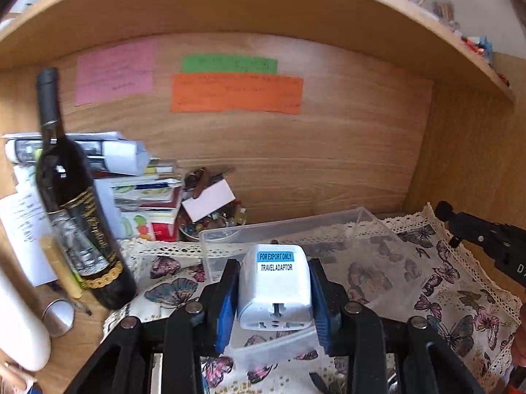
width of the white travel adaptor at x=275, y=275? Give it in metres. 0.032 m
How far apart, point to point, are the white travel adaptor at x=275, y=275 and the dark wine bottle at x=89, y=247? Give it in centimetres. 20.7 cm
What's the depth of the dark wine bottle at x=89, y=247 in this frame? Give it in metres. 0.170 m
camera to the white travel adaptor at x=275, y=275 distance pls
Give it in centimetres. 9.4 cm
